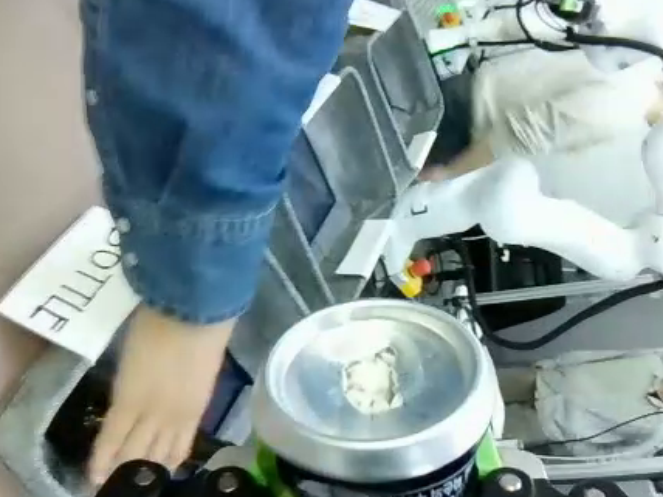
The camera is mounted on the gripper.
1. Taking depth into account, what's the distance between the surface at (315, 486) and the surface at (366, 132)? A rough figure will do. Tell me briefly.
Just about 0.73 meters.
2. How distant is the surface at (391, 426) from the surface at (431, 347)? A rough figure will do. Answer in a sentence.
My estimate is 0.02 meters.
3. What distance separates the surface at (2, 5) from the surface at (371, 403)? A rough figure will do. Tell me briefly.
Close to 0.55 meters.
4. From the camera's point of view, which is nearer: the silver-grey metal can at pixel (372, 384) or the surface at (366, 132)? Answer in a sentence.
I'd say the silver-grey metal can at pixel (372, 384).
5. Estimate depth: the surface at (2, 5). A rough figure will do. Answer in a sentence.
The depth is 0.45 meters.
6. Checking: how far is the surface at (391, 426) from my camera right now? A rough figure will do. Tell me briefly.
Somewhere near 0.11 meters.
7. Tell me the distance from the camera to the surface at (315, 486). A rough figure will do. Tell me briefly.
Looks like 0.11 meters.
8. Please report the distance between the lens and the surface at (431, 347). A rough figure will do. Tell me briefly.
Looks like 0.12 meters.
